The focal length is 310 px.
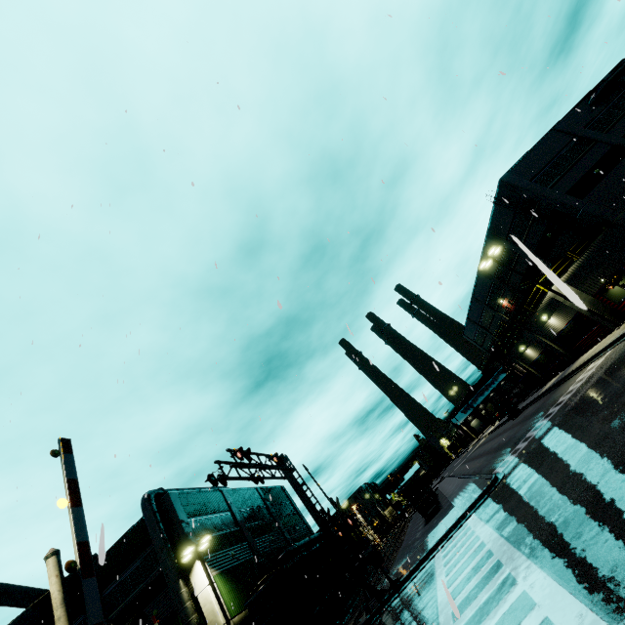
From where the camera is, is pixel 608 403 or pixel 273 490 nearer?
pixel 608 403

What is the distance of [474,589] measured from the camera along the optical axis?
827cm

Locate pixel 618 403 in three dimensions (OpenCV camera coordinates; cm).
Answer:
(1004, 299, 1025)

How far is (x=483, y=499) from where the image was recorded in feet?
52.1

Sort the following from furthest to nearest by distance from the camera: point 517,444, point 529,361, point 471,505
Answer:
1. point 529,361
2. point 517,444
3. point 471,505

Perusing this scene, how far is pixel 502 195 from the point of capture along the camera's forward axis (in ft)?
106

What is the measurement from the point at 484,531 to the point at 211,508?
26.2 m

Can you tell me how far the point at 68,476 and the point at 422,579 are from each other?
49.5 ft

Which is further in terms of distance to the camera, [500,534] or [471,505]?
[471,505]

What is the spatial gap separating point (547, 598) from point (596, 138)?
39.6 meters

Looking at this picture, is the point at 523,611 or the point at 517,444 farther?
the point at 517,444

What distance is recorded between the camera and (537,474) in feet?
38.5

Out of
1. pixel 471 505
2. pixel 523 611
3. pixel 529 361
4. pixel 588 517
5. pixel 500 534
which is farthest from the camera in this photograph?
pixel 529 361

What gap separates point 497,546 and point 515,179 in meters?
32.3

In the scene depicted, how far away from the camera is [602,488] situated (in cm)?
675

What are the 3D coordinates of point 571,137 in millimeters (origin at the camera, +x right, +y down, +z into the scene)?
(25500, -17240, 30734)

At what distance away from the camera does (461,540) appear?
44.3 ft

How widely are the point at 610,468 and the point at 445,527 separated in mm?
13010

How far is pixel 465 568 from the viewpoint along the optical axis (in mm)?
10164

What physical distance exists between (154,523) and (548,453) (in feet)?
87.7

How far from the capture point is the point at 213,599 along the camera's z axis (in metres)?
21.7

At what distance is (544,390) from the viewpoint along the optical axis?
32.2 metres

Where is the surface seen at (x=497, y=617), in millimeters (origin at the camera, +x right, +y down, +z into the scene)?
(3678, 6065, 6211)
